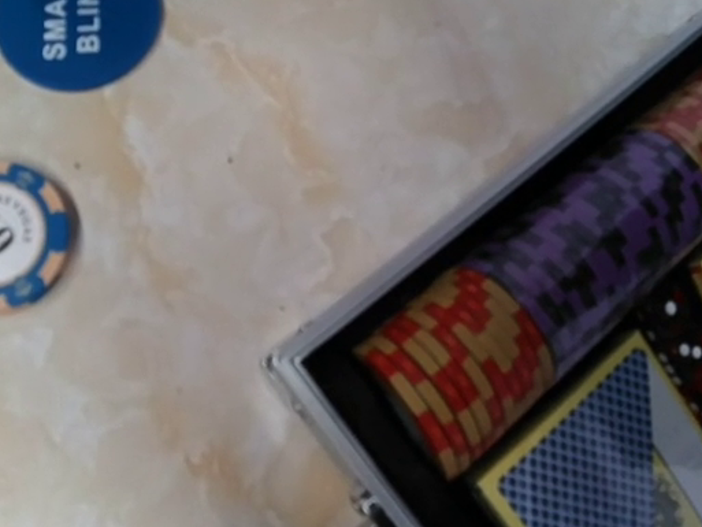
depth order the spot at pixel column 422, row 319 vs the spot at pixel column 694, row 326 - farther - The spot at pixel column 694, row 326.
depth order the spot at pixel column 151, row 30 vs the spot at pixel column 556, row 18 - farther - The spot at pixel column 556, row 18.
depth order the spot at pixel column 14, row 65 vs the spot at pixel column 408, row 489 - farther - The spot at pixel column 14, row 65.
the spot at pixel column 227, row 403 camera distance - 181 millimetres.
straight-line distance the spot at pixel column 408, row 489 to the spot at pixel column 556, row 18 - 165 millimetres.
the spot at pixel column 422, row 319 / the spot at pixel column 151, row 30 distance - 115 millimetres.
